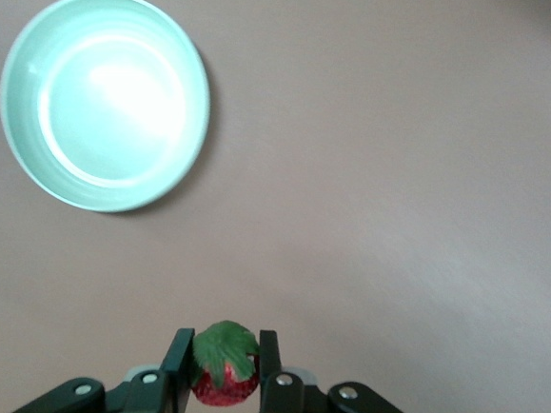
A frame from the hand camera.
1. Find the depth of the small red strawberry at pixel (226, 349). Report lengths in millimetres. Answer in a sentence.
The small red strawberry at pixel (226, 349) appears at a camera distance of 135mm.
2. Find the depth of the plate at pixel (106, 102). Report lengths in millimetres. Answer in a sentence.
The plate at pixel (106, 102) appears at a camera distance of 360mm.
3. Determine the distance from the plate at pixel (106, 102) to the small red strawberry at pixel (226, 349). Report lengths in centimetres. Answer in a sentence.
Measured in 3D, the distance from the plate at pixel (106, 102) to the small red strawberry at pixel (226, 349) is 30.9cm.
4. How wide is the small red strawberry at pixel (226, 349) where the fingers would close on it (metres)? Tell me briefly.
The small red strawberry at pixel (226, 349) is roughly 0.023m across.
